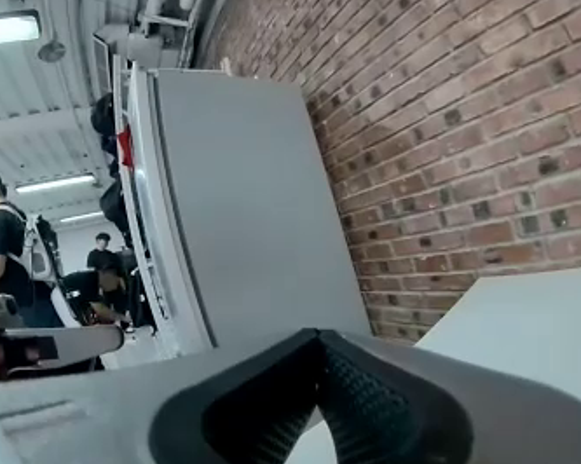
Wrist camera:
Question: If I drew a straight line from the surface at (x=217, y=136) to the surface at (x=482, y=311), how long would it be (inches)? Answer in a sentence.
Answer: In the real scene, the surface at (x=217, y=136) and the surface at (x=482, y=311) are separated by 29 inches, point to point.

Question: Which one is closer to the lens, the surface at (x=391, y=49) or the surface at (x=478, y=321), in this image? Answer in a sentence.
Answer: Checking the surface at (x=391, y=49) against the surface at (x=478, y=321), the one with less depth is the surface at (x=478, y=321).

Question: Checking: how far is the surface at (x=84, y=81) from my camera right now (inches)? Answer in a sentence.
Answer: Measured from the camera, the surface at (x=84, y=81) is 82 inches away.

Question: Estimate the camera's range to the surface at (x=210, y=243). [inches] Answer in a sentence.
Answer: The photo places the surface at (x=210, y=243) at a depth of 25 inches.

Question: How distant is the surface at (x=210, y=243) from the surface at (x=449, y=149) (inches)? Answer in a sentence.
Answer: The vector from the surface at (x=449, y=149) to the surface at (x=210, y=243) has a length of 25 inches.

